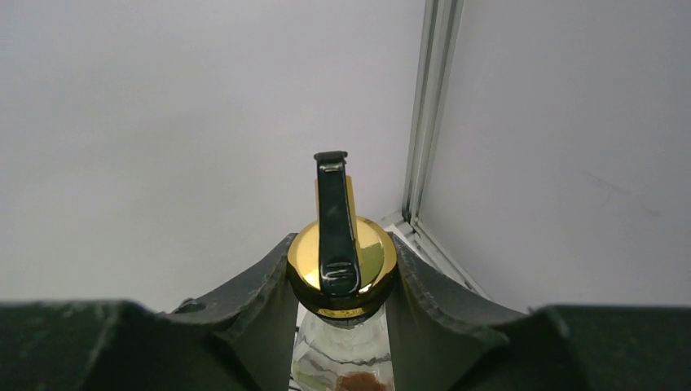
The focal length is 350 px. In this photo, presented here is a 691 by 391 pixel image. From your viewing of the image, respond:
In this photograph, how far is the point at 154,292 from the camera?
1.558 ft

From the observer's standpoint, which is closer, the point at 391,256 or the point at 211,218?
the point at 391,256

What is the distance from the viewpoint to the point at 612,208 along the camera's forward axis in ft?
1.120

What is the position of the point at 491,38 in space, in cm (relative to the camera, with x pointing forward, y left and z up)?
(38.1, -15.9, 17.5)

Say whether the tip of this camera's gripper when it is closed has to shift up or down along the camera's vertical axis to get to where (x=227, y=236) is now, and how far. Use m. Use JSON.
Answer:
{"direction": "down", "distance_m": 0.034}

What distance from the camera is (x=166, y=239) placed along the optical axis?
426 mm

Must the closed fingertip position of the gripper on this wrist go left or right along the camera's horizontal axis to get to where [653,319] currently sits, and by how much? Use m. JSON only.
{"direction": "right", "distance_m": 0.030}

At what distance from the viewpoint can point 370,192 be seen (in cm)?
60.4

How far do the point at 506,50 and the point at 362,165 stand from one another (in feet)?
0.816

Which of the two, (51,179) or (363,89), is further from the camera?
(363,89)

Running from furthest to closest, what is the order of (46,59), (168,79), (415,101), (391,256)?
(415,101) > (168,79) > (46,59) > (391,256)

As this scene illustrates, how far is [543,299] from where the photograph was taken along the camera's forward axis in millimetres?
479

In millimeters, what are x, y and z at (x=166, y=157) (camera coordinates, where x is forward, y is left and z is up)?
(358, 184, 42)

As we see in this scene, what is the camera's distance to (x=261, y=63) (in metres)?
0.350

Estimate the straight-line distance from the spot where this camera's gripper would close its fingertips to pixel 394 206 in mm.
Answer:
538

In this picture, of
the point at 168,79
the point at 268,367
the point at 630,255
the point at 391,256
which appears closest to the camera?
the point at 268,367

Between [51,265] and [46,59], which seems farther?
[51,265]

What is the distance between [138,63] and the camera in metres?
0.291

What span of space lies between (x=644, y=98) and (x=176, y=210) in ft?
1.526

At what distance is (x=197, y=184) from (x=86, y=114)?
0.425ft

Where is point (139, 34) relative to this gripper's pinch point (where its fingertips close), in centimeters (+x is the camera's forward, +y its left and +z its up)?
(12.9, 16.4, 14.9)

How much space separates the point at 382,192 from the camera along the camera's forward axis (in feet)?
2.053

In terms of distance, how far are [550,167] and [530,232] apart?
0.344ft

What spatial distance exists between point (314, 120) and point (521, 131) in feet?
0.792

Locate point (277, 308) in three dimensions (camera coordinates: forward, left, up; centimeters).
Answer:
(8.9, 1.8, -2.8)

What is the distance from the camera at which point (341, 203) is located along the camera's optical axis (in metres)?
0.112
